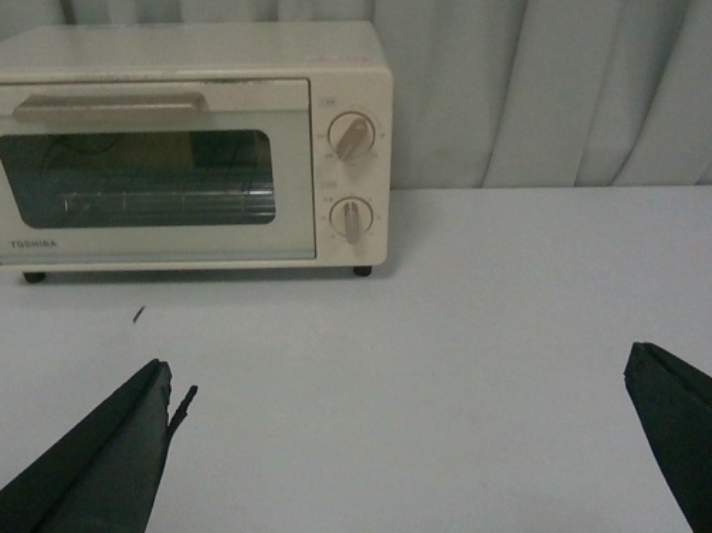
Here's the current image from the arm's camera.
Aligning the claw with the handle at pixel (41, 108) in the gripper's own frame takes 8.9 inches left and 2.3 inches down.
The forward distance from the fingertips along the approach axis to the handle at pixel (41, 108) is 13.2 inches.
